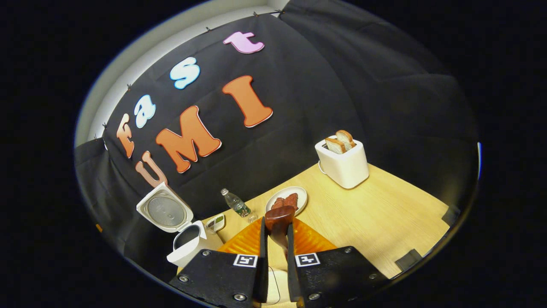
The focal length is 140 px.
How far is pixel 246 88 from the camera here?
61.8 centimetres

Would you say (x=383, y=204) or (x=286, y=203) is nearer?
(x=383, y=204)

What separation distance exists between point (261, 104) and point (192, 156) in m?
0.51

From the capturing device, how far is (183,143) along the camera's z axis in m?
0.65

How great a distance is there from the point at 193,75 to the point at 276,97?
0.51 m

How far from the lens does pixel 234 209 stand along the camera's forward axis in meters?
0.53

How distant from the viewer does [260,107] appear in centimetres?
66.2

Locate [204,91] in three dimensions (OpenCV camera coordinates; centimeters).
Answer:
(-37.7, -39.7, 58.6)

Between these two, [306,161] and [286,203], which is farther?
[306,161]

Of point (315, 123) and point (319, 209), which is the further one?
point (315, 123)

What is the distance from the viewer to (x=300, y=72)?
24.24 inches

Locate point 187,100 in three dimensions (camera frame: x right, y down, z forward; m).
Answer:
(-0.480, -0.352, 0.583)

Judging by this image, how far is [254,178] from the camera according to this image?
0.78 m

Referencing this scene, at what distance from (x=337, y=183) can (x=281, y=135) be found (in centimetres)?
39.5

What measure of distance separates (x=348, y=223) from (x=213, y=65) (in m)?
1.00

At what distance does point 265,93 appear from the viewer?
64.1 centimetres

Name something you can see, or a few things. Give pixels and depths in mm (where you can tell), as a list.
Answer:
- white toaster [342, 164]: 401 mm
- dark wooden spoon [278, 219]: 110 mm
- plastic bottle [237, 204]: 532 mm
- small white dish [216, 222]: 689 mm
- open rice cooker [188, 246]

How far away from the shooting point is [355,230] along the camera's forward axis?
0.28 meters
